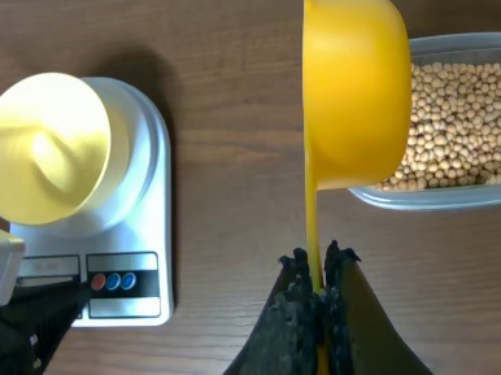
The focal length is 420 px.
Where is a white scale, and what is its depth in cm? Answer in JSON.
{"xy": [105, 247], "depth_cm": 36.2}
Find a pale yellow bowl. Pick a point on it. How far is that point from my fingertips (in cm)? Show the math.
Where the fingertips would meet: pixel (306, 294), depth ≈ 9.5 cm
Pale yellow bowl: pixel (53, 139), depth ≈ 36.6 cm
Ahead = object depth − fingertip depth = 36.6 − 9.5 = 27.1 cm
Right of the fingertips ≈ -22.2 cm
Down from the fingertips ≈ -3.5 cm
Distance = √(ahead² + right² + down²) = √(27.1² + (-22.2)² + (-3.5)²) = 35.2 cm
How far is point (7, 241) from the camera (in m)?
0.248
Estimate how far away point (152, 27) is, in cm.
42.0
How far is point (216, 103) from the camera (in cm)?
39.4
